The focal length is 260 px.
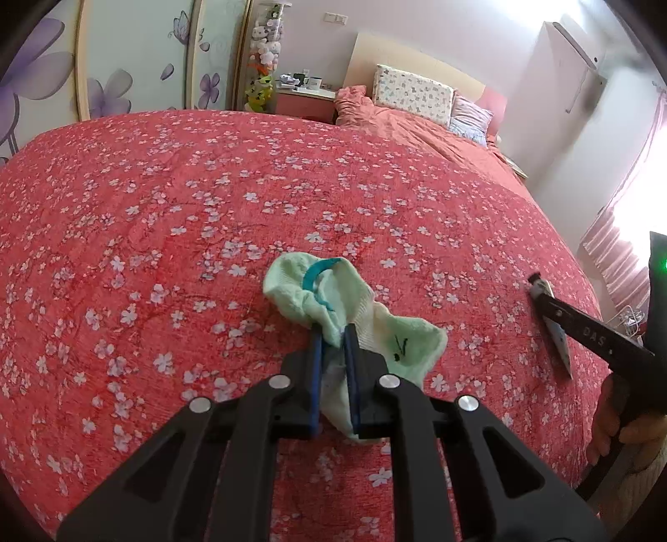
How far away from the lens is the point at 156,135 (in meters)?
0.224

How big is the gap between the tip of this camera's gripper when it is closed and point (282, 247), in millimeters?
67

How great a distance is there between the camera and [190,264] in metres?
0.135

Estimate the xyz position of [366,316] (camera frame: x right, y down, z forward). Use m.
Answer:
(0.017, 0.022, 0.129)

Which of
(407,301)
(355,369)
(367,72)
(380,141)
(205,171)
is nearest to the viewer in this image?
(355,369)

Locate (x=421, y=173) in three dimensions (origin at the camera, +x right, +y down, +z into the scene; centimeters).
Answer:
(11.1, -12.5, 29.2)

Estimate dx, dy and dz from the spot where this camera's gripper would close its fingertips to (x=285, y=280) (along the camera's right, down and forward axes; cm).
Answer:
(-2.5, -3.1, 0.3)

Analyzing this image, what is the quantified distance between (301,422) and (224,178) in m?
0.196

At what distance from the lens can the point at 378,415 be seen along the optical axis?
6.7 cm

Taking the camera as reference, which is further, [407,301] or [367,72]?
[367,72]

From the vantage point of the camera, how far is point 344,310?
0.130m

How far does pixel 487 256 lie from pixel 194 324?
249 millimetres

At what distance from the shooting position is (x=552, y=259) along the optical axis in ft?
0.911

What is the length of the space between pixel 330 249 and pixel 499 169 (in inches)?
70.90

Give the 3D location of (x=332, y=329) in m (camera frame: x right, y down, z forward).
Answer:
(0.000, 0.025, 0.110)

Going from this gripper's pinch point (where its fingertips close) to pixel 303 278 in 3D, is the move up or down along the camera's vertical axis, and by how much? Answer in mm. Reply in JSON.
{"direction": "up", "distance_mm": 32}

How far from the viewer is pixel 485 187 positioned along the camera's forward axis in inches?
13.68

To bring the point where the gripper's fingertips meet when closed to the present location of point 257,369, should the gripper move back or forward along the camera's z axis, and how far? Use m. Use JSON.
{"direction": "back", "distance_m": 0.019}

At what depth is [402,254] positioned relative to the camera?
18.6cm

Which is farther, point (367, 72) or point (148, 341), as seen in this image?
point (367, 72)

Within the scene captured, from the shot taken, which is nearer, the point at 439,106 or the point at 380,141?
the point at 380,141

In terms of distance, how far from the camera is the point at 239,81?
1.486 meters

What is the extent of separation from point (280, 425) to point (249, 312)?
0.246 ft

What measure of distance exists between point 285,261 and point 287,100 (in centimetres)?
179.4

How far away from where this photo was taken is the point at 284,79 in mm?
1400

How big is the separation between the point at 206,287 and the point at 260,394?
8.2 cm

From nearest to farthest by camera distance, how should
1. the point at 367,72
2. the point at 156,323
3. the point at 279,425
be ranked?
the point at 279,425 < the point at 156,323 < the point at 367,72
